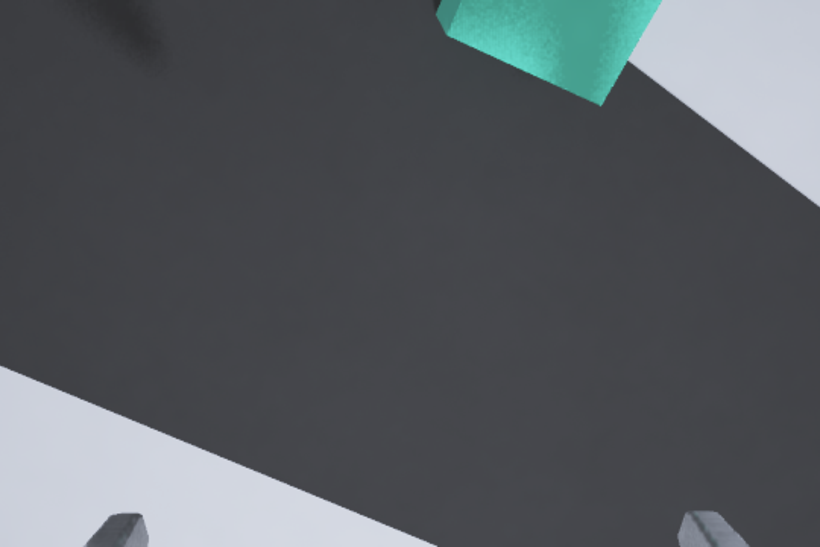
Operator: Is the surface at x=731, y=66 beyond where the jaws end up after a 20 centimetres advance along their pointing direction? Answer yes or no.
Robot: No.
Operator: Move the end effector until it points at the surface at x=731, y=66 — how far in each direction, sideways and vertical? Answer in cm. Just the number. Use signs: + is right and down.
Robot: [9.2, -5.5]
Operator: For alignment with the surface at x=764, y=249, what lateral step should the arm take? Answer in cm. Just the number. Positive means right.
Robot: 11.9
Operator: How far is the surface at x=764, y=249 beyond where the jaws currently end, along the gripper axis? Answer in cm. Just the number.
Robot: 10.8
